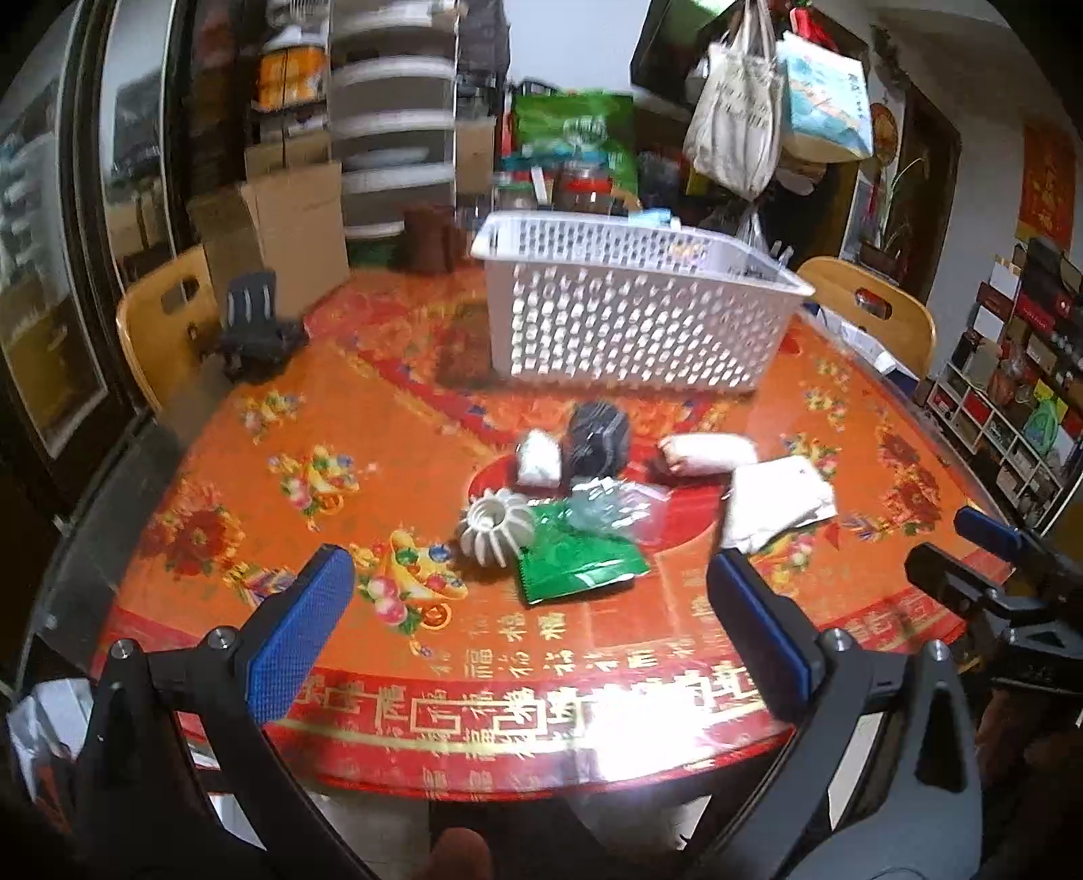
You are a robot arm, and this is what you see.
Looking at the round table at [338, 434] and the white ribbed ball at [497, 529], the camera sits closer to the white ribbed ball.
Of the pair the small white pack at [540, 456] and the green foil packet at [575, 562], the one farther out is the small white pack.
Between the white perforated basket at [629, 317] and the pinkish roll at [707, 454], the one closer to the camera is the pinkish roll.
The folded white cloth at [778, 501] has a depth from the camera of 24.2 cm.
